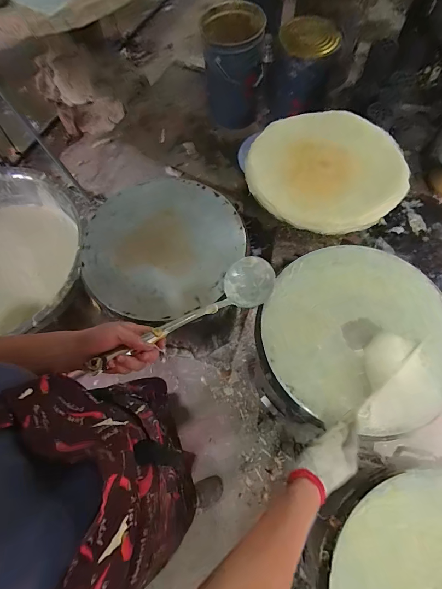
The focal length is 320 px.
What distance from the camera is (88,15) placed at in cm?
137.3

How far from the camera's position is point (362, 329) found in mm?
642

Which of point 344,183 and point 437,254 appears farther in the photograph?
point 437,254

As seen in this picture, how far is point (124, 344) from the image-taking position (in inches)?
17.31

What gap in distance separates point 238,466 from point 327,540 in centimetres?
81.0

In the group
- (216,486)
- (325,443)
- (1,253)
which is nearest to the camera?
(325,443)

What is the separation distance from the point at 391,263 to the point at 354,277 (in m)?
0.084

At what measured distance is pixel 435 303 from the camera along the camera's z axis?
2.143 feet

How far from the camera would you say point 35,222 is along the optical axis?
106.1 centimetres

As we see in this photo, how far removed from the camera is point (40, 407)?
0.303m

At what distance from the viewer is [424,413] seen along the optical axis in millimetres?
594

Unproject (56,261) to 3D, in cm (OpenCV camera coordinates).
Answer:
(-56.9, -11.3, 110.5)

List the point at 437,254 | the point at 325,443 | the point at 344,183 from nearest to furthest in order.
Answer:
1. the point at 325,443
2. the point at 344,183
3. the point at 437,254

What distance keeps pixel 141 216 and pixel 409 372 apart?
716 millimetres

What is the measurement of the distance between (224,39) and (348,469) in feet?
5.824

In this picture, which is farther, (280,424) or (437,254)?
(437,254)

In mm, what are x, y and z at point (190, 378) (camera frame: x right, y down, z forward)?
(-139, 377, 1434)

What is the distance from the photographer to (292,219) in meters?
0.773

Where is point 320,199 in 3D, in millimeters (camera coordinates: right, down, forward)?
(250, -239, 804)

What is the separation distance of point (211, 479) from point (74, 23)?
207.8 cm

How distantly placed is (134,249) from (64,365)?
17.13 inches

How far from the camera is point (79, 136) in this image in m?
2.095

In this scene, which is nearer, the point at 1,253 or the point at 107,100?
the point at 1,253
